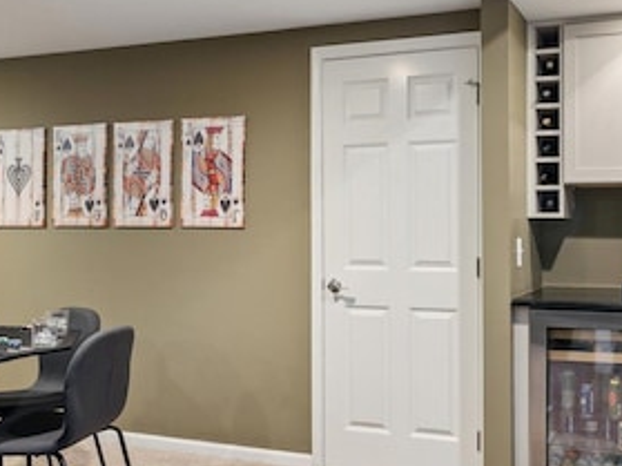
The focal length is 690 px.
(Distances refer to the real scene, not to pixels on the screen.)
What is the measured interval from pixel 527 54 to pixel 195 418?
2.64m

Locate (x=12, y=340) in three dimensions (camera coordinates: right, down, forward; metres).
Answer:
(-1.14, 0.43, 3.08)

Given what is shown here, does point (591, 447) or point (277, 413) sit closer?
point (591, 447)

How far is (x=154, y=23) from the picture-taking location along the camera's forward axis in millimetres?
3919

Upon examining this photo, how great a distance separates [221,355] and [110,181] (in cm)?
124

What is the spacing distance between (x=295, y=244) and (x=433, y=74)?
44.9 inches

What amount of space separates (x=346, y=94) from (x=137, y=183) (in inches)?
55.3

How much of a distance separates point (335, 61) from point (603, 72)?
1.37m

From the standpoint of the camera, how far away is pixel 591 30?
295 cm

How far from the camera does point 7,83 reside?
4.81 metres

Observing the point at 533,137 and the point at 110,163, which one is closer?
the point at 533,137

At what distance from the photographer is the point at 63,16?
392 centimetres

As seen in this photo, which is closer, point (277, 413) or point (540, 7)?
point (540, 7)

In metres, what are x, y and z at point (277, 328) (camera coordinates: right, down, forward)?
(-0.15, 0.52, 3.82)

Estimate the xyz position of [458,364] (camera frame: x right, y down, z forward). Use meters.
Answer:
(0.71, 0.63, 3.25)

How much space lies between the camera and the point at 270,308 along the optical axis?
12.6 ft

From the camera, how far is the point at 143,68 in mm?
4303

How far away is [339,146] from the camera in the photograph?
3.62 metres

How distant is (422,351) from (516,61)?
144cm

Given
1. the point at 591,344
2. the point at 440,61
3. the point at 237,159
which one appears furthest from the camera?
the point at 237,159

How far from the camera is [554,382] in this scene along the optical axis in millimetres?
2815

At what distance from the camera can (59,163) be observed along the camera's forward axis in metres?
4.58

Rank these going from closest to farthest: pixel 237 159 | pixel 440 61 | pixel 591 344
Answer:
1. pixel 591 344
2. pixel 440 61
3. pixel 237 159
